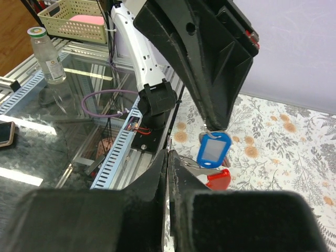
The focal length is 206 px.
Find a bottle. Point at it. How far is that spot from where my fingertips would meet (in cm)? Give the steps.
Where the fingertips would meet: pixel (168, 153), depth ≈ 14.9 cm
Bottle: pixel (46, 52), depth ≈ 59.9 cm
Forward = object depth - fingertip depth = 59.9 - 14.9 = 45.0 cm
Right of the fingertips ≈ -36.3 cm
Down from the fingertips ≈ -24.1 cm
Straight-line distance = √(forward² + right² + down²) = √(45.0² + (-36.3)² + (-24.1)²) = 62.6 cm
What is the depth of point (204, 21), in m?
0.168
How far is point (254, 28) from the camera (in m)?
0.627
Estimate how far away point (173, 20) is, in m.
0.161
